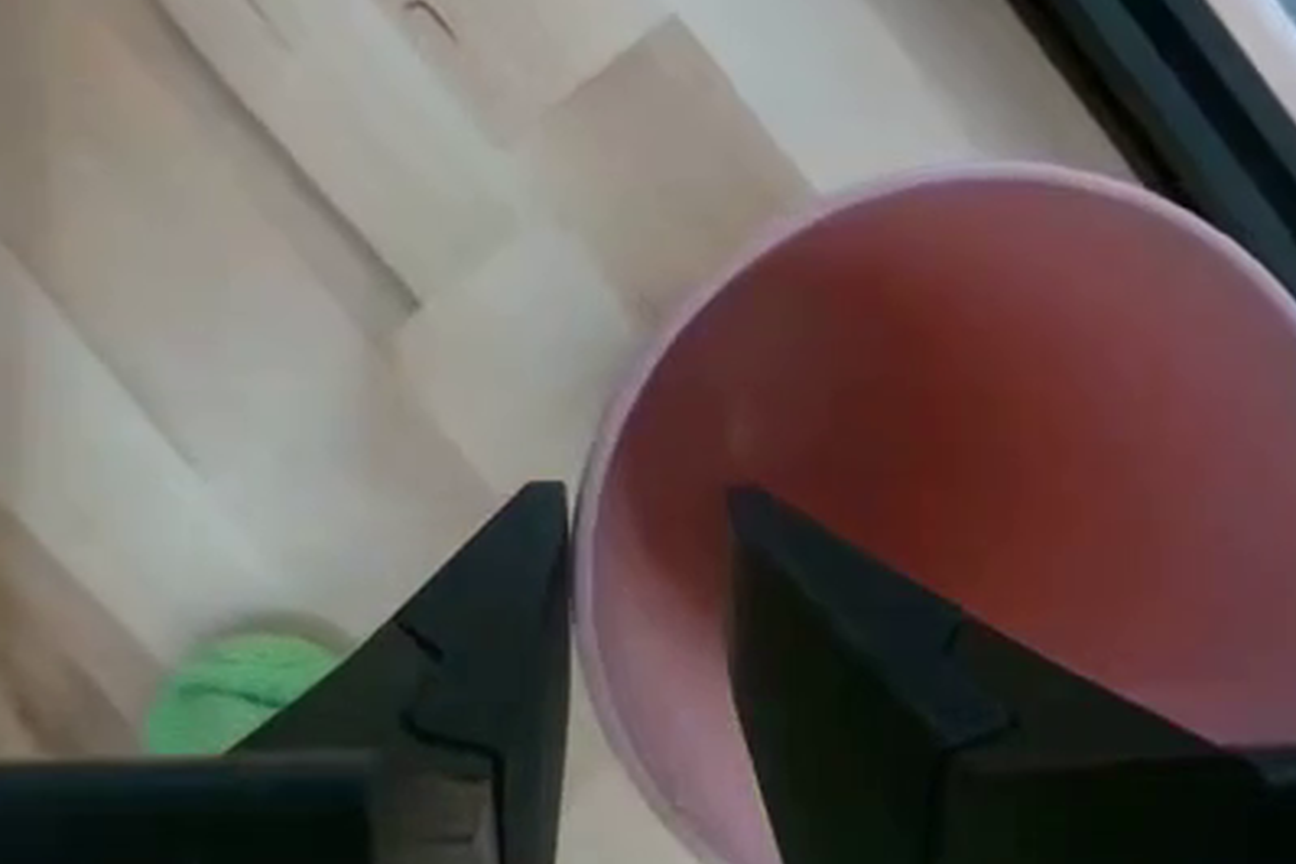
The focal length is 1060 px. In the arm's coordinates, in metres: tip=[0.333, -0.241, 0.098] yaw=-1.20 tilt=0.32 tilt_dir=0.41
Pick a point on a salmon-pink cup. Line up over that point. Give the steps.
Salmon-pink cup: pixel (998, 514)
Spot straight below the gripper: (628, 420)
Error right in the image ≈ 0.051 m
Error up in the image ≈ -0.007 m
Image right, in the arm's axes = (cos(yaw), sin(yaw)) = (cos(-1.20), sin(-1.20)) = (0.362, -0.932)
Image up, in the arm's axes = (-sin(yaw), cos(yaw)) = (0.932, 0.362)
Move = error right · image right + error up · image up = 0.051 · (0.362, -0.932) + (-0.007) · (0.932, 0.362) = (0.012, -0.050) m
Goal = tip + move = (0.333, -0.241) + (0.012, -0.050) = (0.345, -0.291) m
Distance to move = √(0.012² + (-0.050)²) = 0.051 m
Lined up to begin with (within 0.02 m)? 0.051 ≥ 0.02, so no
